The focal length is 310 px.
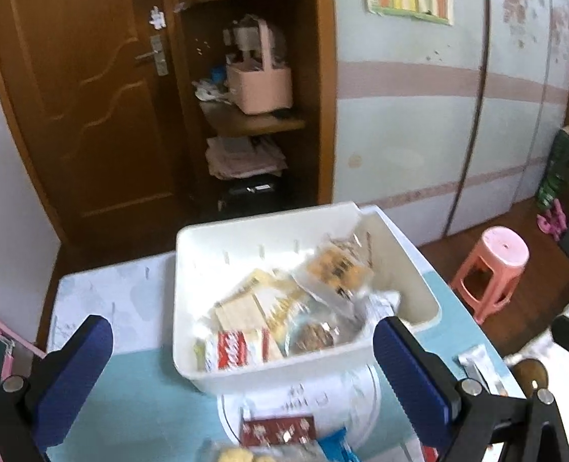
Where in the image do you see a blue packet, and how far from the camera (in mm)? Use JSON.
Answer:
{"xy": [345, 454], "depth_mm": 269}

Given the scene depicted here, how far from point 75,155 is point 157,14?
78.1 cm

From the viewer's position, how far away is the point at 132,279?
49.4 cm

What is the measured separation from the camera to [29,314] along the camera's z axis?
0.97 m

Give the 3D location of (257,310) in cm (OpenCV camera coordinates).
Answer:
(-3.4, 10.4, 39.7)

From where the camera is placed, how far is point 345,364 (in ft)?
1.15

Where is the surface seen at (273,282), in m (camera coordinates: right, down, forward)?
(-0.015, 0.076, 0.453)

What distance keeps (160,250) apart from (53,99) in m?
0.94

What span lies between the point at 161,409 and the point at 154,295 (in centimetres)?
19.9

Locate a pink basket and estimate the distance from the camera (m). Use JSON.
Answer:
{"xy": [262, 85], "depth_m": 0.913}

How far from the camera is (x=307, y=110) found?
0.92 meters

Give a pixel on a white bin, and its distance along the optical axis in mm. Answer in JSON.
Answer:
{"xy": [292, 369], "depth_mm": 318}

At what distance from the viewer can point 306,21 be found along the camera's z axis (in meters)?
0.72

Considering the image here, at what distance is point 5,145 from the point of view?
943mm

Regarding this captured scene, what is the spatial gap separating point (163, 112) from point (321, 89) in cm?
83.2

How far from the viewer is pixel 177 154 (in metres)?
1.44

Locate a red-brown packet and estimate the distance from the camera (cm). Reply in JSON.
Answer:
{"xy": [277, 429], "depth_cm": 30.0}

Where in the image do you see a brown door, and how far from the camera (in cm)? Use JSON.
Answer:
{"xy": [79, 79], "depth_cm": 103.1}

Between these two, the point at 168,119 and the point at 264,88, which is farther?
the point at 168,119

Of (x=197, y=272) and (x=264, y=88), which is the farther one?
(x=264, y=88)

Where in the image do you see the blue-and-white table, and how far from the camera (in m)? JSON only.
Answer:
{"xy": [139, 399], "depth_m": 0.331}

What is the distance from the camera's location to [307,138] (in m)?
0.99

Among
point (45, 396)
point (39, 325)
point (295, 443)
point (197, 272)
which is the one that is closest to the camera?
point (45, 396)
